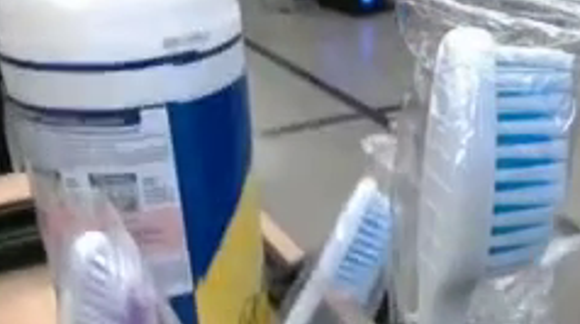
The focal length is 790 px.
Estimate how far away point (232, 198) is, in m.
0.378
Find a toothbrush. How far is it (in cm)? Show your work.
Pixel: (500, 96)
Edges: (420, 186), (560, 200)
Apparent size = √((560 − 420)² + (200 − 186)²) = 141 px
Real size ≈ 1.6 cm
Distance = focal length × real size ÷ apparent size = 790 × 1.6 ÷ 141 = 9.0 cm
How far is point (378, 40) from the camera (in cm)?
449.6
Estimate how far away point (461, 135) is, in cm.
8.6
